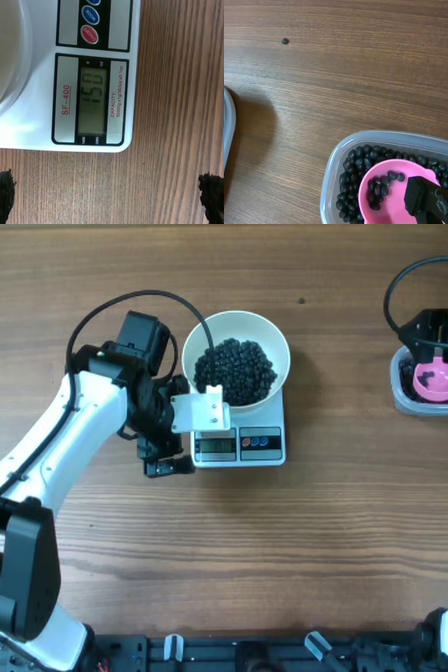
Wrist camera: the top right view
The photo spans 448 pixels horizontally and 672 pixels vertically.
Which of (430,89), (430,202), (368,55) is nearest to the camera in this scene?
(430,202)

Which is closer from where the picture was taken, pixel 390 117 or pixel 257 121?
pixel 390 117

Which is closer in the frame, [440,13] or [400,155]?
[400,155]

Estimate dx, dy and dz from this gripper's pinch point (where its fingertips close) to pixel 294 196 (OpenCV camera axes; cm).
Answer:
(-4.7, 8.3, 18.1)

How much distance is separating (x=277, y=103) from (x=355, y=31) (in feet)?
0.524

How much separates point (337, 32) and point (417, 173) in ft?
0.736

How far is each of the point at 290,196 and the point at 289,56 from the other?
212 millimetres

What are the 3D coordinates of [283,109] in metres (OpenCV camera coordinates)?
(-0.080, -0.003, 0.303)

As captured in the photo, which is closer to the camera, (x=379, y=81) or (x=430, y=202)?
(x=430, y=202)

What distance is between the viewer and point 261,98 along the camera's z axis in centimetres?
31.5

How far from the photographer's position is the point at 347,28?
1.010 ft

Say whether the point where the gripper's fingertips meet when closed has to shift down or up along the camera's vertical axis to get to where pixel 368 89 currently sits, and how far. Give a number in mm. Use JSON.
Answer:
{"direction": "up", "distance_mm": 66}

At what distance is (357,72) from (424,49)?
0.091m

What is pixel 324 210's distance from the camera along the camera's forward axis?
0.194 m

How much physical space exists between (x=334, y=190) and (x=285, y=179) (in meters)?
0.106

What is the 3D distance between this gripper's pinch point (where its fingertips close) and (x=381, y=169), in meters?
0.128

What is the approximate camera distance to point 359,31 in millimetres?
303

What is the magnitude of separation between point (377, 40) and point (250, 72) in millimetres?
210

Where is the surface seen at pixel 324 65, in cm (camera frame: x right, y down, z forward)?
(-1.7, -7.1, 30.4)

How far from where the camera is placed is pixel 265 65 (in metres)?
0.325

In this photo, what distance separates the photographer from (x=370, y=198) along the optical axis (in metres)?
0.209

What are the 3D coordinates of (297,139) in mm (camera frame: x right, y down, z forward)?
(-56, 40, 290)

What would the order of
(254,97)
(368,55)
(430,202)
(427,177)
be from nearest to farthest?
(430,202), (427,177), (368,55), (254,97)

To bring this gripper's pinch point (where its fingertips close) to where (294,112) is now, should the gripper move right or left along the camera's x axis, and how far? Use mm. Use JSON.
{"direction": "left", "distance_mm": 52}

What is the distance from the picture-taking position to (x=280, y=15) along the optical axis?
1.111 feet

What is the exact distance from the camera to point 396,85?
278 mm

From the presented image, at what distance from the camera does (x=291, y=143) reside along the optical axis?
29.1 centimetres
